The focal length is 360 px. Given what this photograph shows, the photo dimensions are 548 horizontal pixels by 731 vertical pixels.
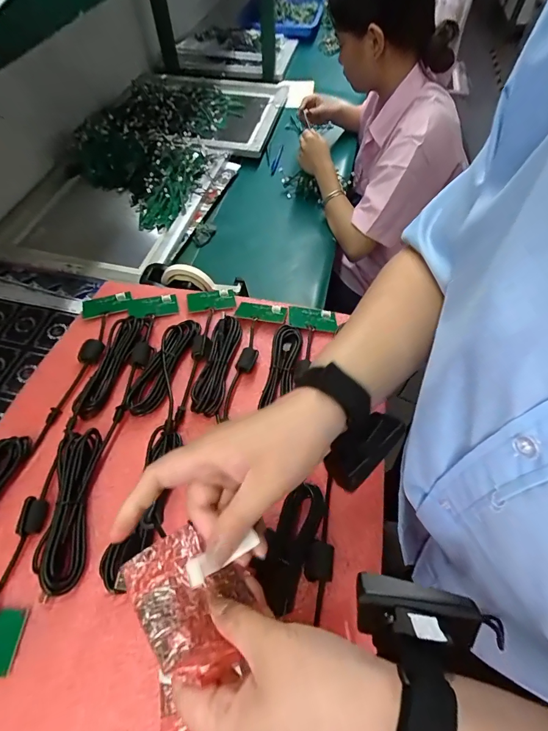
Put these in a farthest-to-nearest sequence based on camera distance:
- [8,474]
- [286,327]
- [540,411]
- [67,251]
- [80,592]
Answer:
[67,251]
[286,327]
[8,474]
[80,592]
[540,411]

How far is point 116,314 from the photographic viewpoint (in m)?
0.51

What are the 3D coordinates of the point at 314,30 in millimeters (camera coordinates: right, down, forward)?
(179, -1478, 1590)

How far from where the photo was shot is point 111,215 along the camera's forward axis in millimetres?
878

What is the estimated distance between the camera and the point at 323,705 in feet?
0.58

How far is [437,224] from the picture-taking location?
313 mm

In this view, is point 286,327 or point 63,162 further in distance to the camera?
point 63,162

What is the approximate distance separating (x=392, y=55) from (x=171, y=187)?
1.747 ft

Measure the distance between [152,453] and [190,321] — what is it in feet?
0.61

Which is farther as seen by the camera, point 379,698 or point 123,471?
point 123,471

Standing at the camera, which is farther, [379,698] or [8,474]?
[8,474]

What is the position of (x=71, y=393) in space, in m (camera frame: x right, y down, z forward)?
(-0.242, 0.034, 0.430)

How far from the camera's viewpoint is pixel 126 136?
885 mm

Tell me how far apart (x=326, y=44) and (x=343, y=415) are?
186.2cm

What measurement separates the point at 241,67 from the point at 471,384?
60.33 inches

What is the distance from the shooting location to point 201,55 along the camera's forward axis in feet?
4.34

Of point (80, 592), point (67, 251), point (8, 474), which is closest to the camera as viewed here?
point (80, 592)

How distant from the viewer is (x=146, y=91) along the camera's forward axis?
100.7 cm

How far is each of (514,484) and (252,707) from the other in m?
0.17

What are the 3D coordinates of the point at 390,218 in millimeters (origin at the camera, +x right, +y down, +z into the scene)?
(250, -317, 775)

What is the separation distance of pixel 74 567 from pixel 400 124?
91.7cm

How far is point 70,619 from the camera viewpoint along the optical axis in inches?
12.42

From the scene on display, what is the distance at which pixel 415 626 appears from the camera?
20.7cm
